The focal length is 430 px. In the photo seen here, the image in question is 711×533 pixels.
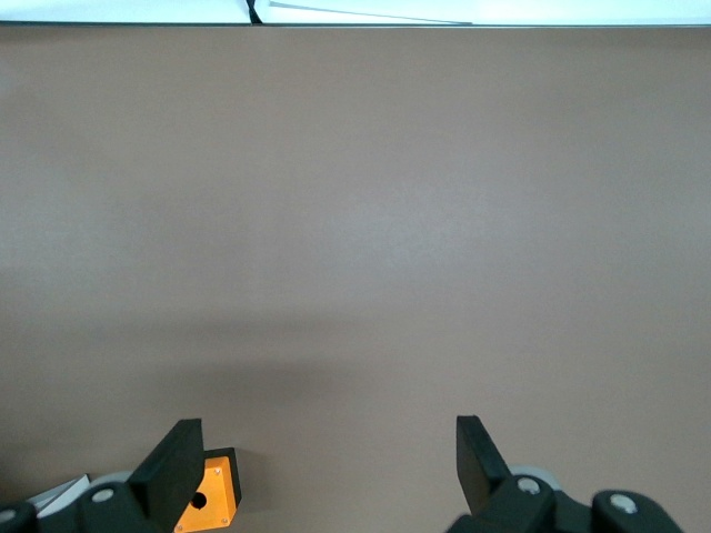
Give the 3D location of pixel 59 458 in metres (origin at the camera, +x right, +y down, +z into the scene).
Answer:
(-0.428, 0.272, 0.610)

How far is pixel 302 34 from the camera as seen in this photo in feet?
1.95

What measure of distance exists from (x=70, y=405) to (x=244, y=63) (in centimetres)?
54.4

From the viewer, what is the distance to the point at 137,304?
1.983 ft

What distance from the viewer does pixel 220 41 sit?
594 mm

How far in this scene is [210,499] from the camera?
55.8cm

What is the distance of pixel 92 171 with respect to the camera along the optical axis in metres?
0.60

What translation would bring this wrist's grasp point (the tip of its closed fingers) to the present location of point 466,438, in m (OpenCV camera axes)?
(0.045, -0.006, -0.029)

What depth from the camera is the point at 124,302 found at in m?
0.60

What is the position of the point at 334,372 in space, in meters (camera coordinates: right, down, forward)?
(-0.033, 0.148, 0.610)

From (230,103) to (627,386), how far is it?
69.2 centimetres

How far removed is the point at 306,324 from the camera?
0.61 meters

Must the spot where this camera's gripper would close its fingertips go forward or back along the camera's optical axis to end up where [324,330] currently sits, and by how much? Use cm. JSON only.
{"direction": "forward", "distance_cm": 44.4}

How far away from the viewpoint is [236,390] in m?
0.61

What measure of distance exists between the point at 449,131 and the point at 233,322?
1.327ft

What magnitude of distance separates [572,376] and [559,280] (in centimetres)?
14.0

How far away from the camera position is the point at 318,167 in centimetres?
60.0

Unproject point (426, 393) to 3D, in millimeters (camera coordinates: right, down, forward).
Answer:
(96, 179, 612)

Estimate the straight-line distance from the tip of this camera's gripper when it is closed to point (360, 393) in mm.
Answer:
463

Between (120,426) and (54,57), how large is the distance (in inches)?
20.78

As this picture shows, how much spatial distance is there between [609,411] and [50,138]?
883 mm

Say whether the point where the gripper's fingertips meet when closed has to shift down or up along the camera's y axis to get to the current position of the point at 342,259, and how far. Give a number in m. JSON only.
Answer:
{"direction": "up", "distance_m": 0.072}
